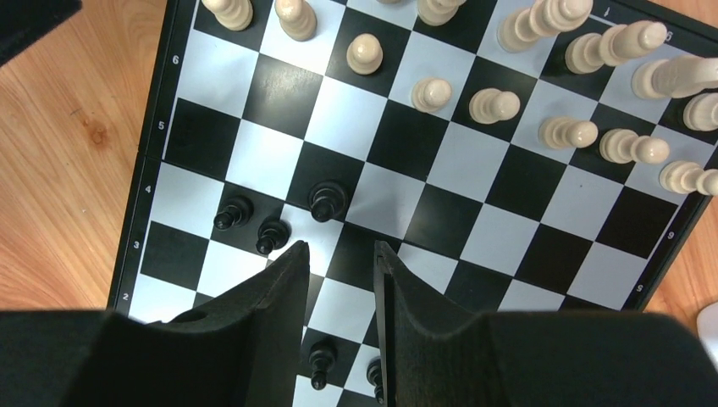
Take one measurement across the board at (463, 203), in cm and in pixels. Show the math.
Physical span ≈ 29.3 cm
Endpoints: (128, 203), (707, 203)
Span in pixels = 707 − 128 = 579 px
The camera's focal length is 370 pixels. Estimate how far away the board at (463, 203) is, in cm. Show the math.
Depth = focal length × physical span / span in pixels = 370 × 29.3 / 579 = 18.7 cm
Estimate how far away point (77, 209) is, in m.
0.201
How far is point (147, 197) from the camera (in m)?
0.183
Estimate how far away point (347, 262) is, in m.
0.190
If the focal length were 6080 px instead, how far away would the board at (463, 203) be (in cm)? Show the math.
Depth = focal length × physical span / span in pixels = 6080 × 29.3 / 579 = 307.7 cm
